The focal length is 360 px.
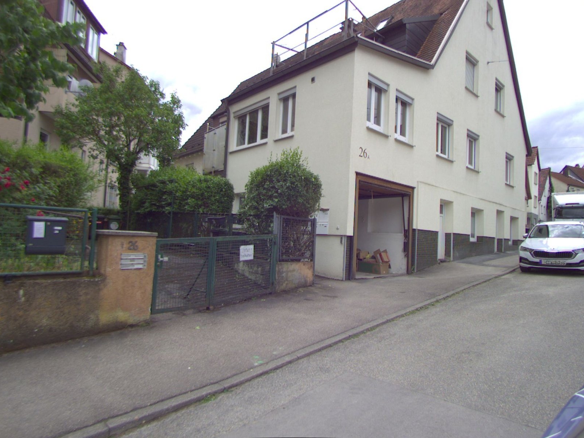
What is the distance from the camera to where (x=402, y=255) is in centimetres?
1115

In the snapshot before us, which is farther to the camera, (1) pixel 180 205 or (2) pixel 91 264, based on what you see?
(1) pixel 180 205

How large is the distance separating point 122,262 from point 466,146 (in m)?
12.6

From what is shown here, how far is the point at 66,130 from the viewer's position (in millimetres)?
12370

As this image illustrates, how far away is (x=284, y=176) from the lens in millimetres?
7355

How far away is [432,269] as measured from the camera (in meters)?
10.9

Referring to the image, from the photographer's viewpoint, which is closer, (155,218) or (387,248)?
(387,248)

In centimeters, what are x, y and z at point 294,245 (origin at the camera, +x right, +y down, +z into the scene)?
(6, 58, 810)

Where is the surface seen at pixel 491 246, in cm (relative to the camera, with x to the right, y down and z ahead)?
(818, 110, 1480)

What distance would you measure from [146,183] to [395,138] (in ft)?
27.6

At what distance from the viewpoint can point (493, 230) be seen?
49.0 ft

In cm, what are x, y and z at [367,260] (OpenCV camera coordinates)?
(236, 125, 1131)

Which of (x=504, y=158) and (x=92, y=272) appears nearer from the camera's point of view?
(x=92, y=272)

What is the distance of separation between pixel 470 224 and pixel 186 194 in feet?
33.4

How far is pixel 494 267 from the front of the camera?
11166 millimetres

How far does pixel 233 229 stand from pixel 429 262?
6.42 metres

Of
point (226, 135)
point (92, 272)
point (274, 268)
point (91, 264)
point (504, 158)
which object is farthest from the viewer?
point (504, 158)

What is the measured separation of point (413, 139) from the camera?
11.0 m

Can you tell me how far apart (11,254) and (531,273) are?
459 inches

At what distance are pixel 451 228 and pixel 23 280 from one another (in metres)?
12.2

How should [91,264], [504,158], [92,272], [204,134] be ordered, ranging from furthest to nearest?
[504,158]
[204,134]
[91,264]
[92,272]

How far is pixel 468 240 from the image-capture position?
1331cm

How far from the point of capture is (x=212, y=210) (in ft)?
34.4
